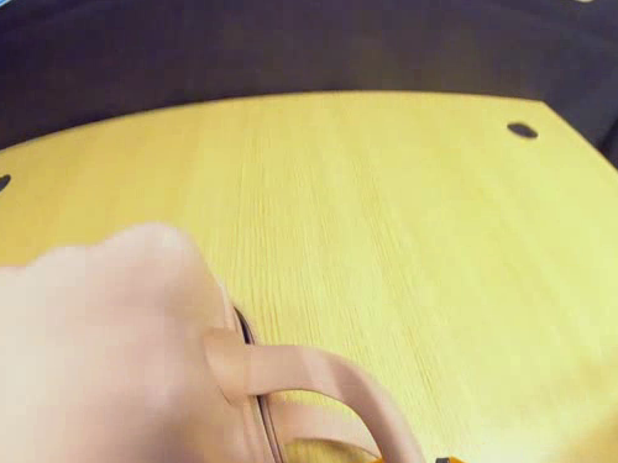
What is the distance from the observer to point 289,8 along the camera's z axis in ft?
1.422

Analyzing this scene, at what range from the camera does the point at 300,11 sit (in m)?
0.440

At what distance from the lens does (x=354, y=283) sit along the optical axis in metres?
0.292

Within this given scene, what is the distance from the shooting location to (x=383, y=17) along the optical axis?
45.6 cm

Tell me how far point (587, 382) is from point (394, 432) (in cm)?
22.2

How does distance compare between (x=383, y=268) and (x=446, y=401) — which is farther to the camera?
(x=383, y=268)

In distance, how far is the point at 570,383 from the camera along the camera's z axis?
21.8 cm

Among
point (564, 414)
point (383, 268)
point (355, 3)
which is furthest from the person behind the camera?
point (355, 3)

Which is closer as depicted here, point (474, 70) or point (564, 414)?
point (564, 414)

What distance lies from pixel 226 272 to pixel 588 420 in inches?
11.77

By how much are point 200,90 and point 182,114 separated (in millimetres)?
53

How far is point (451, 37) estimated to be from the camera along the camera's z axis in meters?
0.482

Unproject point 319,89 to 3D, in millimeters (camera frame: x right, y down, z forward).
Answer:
(4, -237, 552)

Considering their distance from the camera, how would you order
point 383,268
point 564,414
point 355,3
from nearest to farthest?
1. point 564,414
2. point 383,268
3. point 355,3

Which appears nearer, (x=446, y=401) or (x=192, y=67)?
(x=446, y=401)

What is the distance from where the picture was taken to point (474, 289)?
28.5 cm

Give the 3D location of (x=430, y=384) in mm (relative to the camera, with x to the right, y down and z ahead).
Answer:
(75, 112, 228)

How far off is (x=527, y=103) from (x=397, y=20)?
0.932 ft

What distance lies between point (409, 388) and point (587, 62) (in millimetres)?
622

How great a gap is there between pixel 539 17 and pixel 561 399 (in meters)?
0.570

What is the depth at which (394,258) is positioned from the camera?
0.310 metres

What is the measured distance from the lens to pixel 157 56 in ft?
1.503

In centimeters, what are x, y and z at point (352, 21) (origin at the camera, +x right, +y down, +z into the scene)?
(3.5, -31.8, 45.9)
